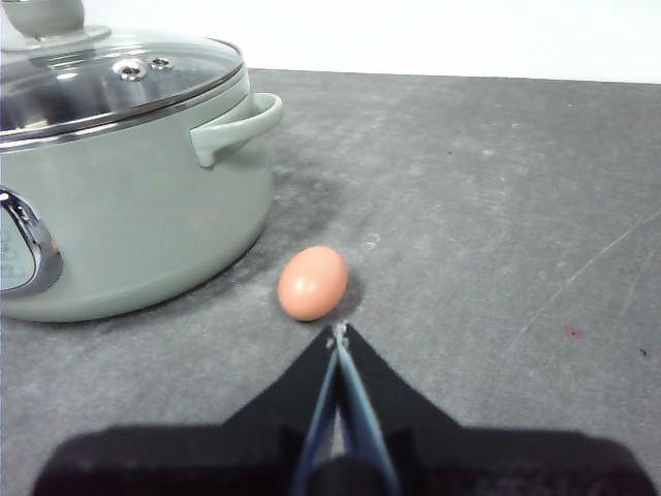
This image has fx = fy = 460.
Tell me the distance from the viewpoint to the egg located at (x=312, y=282).
Options: 29.2 cm | 14.4 cm
-> 29.2 cm
Tell me the distance from the viewpoint to pixel (x=126, y=448).
Options: 5.3 cm | 3.3 cm | 8.6 cm
-> 5.3 cm
Tell me the distance from the viewpoint to pixel (x=161, y=218).
Options: 76.5 cm | 125.8 cm | 28.3 cm | 46.5 cm
-> 28.3 cm
Tell me the distance from the viewpoint to pixel (x=233, y=236).
Options: 33.1 cm | 18.0 cm
-> 33.1 cm
Tell me the distance from the viewpoint to pixel (x=541, y=92).
Options: 264.9 cm | 64.0 cm | 130.2 cm
-> 64.0 cm
Tell me the distance from the viewpoint to pixel (x=525, y=416).
Options: 24.1 cm | 41.0 cm
-> 24.1 cm
Depth of pixel (x=374, y=149) from the viewer?
Options: 244.8 cm | 114.0 cm | 53.1 cm | 525.7 cm
-> 53.1 cm
